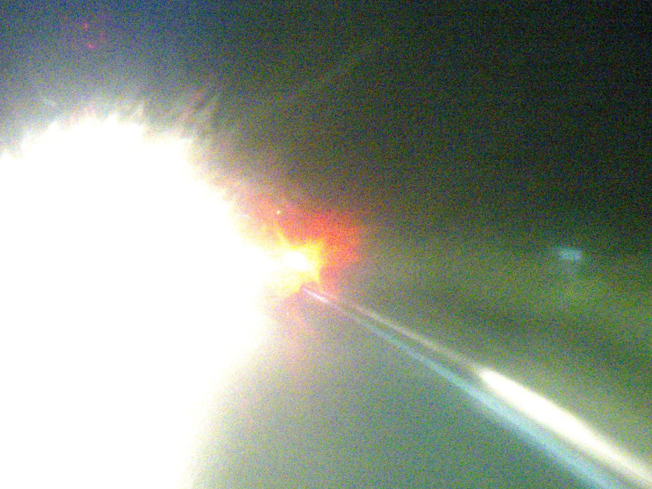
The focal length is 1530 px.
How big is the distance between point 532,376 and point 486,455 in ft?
11.4

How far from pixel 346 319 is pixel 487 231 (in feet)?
61.8

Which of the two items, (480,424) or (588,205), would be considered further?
(588,205)

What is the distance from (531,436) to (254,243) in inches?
481

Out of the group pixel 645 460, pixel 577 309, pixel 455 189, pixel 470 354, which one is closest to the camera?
pixel 645 460

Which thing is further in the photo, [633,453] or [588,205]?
[588,205]

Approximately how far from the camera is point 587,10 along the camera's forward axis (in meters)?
37.0

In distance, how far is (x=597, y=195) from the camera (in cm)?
3361

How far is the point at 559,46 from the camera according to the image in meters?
37.0

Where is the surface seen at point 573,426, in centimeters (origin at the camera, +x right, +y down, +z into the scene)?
(187, 137, 1157)

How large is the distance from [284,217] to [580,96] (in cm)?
1539

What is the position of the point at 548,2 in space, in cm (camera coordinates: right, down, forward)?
(547, -591, 3759)

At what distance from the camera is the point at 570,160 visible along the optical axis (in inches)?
1324

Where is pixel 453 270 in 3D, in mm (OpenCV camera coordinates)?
(2714, 541, 32643)

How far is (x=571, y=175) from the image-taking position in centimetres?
3378

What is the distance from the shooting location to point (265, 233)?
2320cm

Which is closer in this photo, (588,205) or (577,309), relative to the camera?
(577,309)

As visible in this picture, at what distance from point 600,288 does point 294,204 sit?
502 cm

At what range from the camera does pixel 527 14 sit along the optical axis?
4178cm

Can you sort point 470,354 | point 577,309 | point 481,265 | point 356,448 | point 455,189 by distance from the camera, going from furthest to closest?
point 455,189
point 481,265
point 577,309
point 470,354
point 356,448

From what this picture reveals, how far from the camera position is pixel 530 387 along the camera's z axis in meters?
13.6

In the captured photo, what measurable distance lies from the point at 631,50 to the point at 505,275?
1032 cm

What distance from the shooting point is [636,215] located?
3037 centimetres
